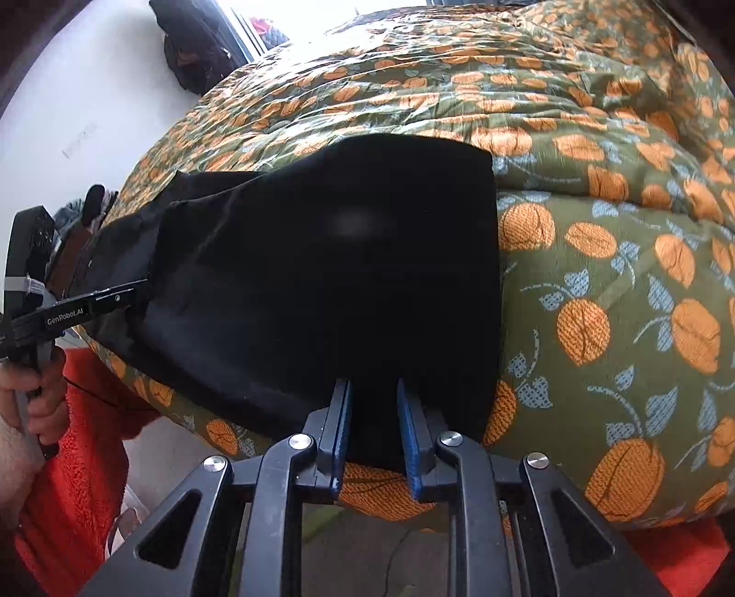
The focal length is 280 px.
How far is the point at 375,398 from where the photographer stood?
11.7 cm

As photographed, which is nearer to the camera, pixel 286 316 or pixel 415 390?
pixel 415 390

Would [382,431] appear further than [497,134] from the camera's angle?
No

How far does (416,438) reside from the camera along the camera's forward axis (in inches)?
3.14

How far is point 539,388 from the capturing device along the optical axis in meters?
0.10

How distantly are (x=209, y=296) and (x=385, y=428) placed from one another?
0.14 m

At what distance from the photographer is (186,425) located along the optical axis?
16.6 cm

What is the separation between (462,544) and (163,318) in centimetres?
23.4

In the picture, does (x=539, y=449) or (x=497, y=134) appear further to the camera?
(x=497, y=134)

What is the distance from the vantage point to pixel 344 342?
127 mm

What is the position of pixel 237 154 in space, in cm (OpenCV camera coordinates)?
(-17.4, -21.2, 29.3)

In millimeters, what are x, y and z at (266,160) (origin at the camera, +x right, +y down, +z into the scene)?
(-108, -161, 244)

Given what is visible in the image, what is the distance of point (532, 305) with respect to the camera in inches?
4.29

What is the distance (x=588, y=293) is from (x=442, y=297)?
0.07 m

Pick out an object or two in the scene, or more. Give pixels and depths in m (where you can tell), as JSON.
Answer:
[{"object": "pants", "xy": [322, 276], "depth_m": 0.136}, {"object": "red fleece blanket", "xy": [83, 459]}]

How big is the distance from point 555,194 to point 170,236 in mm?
296

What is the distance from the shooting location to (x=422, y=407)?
9.7 centimetres

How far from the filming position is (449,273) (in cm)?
11.8
